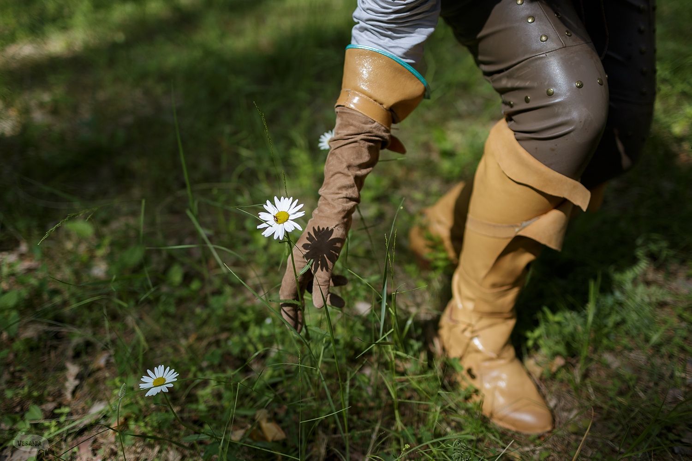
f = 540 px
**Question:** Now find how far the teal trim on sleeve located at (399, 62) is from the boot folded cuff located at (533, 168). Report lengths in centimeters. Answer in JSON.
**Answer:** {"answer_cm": 24.4}

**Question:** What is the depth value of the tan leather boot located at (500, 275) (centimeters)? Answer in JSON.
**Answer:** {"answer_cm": 88.3}

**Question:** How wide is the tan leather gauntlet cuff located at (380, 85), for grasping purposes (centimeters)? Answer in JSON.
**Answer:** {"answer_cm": 11.4}

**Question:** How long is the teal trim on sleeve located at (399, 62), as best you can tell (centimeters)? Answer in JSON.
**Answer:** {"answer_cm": 12.9}

